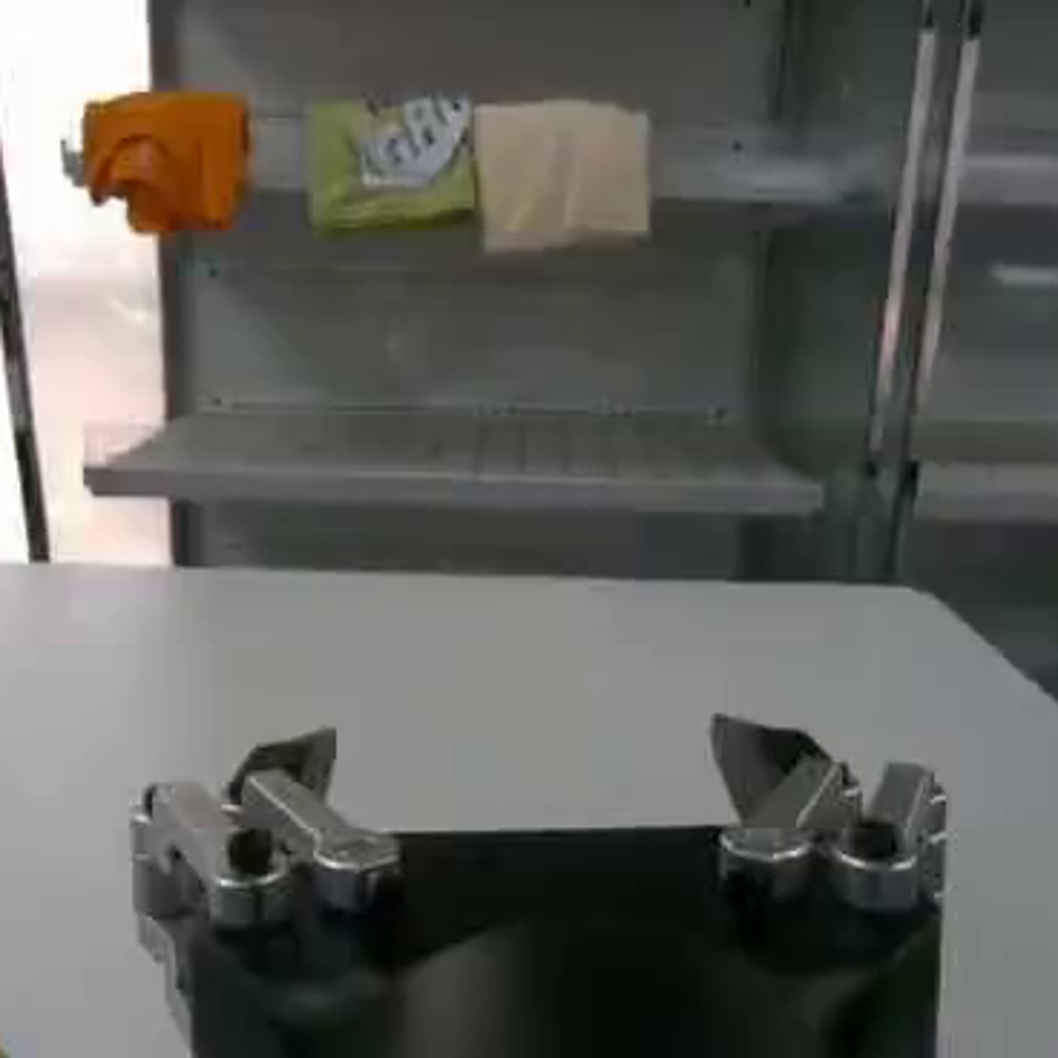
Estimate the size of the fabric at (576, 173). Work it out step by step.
Real size ≈ 19.1 cm
Edge pixels: (477, 180), (649, 168)
Size in the image = √((649 − 477)² + (180 − 168)²) = 172 px
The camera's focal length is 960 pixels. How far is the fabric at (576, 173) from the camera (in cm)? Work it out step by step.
Distance from the camera = focal length × real size / size in the image = 960 × 19.1 / 172 = 106.6 cm
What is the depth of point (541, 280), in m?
1.443
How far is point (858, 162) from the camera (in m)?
1.081
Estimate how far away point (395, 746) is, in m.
0.419
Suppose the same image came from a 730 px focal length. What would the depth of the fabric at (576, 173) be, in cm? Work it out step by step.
Distance from the camera = focal length × real size / size in the image = 730 × 19.1 / 172 = 81.1 cm
